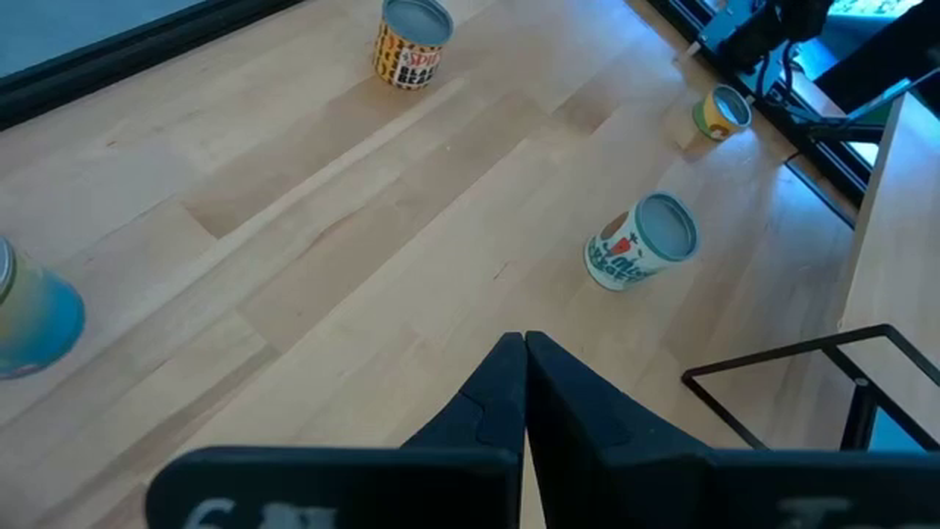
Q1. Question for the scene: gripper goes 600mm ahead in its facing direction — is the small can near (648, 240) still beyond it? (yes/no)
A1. no

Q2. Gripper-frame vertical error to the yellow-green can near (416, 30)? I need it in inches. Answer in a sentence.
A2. The TCP, moving up or down in the gripper's frame to center on the yellow-green can near (416, 30), needs to go 4.4in up.

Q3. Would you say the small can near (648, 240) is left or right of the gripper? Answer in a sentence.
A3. To center on the small can near (648, 240), the arm must translate right.

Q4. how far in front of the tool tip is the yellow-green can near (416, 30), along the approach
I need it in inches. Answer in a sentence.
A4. The fingertips would come level with the yellow-green can near (416, 30) after a forward move of 14.5in.

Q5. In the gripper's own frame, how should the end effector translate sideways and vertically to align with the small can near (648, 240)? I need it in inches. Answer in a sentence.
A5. The alignment correction needed for the small can near (648, 240) in the gripper's frame is 5.3in right and 2.3in down.

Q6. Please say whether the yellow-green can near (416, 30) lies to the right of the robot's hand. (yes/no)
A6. no

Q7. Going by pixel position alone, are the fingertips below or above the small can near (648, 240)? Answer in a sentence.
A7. The fingertips appear below the small can near (648, 240) in the picture.

